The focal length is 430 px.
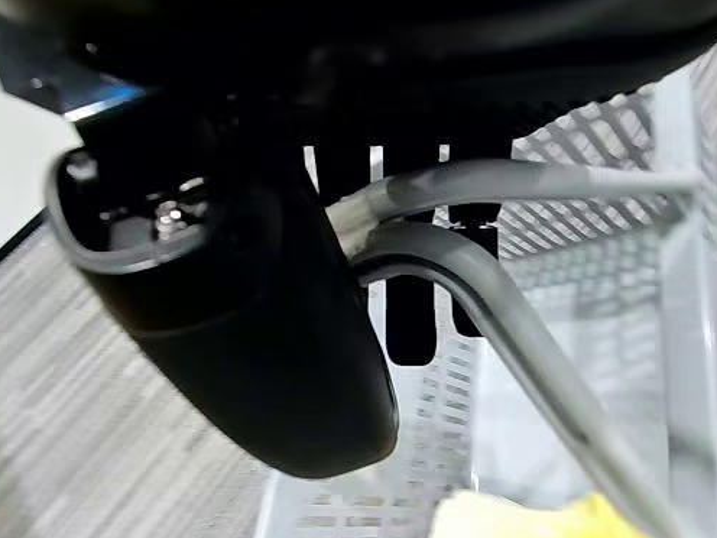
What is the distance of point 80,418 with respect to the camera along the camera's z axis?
1.05m

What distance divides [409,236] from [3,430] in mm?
1480

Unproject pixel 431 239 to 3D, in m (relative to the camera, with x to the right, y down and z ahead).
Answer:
(0.016, -0.006, 0.094)

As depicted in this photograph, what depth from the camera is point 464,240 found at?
0.10 metres

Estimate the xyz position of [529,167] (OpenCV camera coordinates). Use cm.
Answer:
(3.9, -2.3, 9.9)

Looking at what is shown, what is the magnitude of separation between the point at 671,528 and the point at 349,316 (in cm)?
16.8

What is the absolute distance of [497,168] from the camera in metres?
0.09

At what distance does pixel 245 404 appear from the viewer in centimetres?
7.0

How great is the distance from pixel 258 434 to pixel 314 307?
0.03m

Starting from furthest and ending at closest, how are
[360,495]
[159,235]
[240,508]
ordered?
[240,508] > [360,495] > [159,235]

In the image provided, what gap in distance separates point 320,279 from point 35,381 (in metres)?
1.50

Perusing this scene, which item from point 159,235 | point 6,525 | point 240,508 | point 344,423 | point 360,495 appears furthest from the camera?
point 6,525

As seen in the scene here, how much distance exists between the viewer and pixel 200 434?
2.846 ft

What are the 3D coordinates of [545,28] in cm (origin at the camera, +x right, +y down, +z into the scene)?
(2.2, -2.9, 5.2)

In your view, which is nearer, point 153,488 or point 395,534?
point 395,534

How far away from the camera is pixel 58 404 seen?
3.701 ft

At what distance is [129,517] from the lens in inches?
32.68

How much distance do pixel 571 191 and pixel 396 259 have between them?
82 millimetres

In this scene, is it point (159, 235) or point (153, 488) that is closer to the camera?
point (159, 235)

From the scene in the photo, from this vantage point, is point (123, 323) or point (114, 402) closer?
point (123, 323)

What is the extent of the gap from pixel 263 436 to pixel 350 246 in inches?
1.66

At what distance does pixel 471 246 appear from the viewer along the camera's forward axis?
0.313 feet

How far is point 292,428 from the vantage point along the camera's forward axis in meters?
0.07
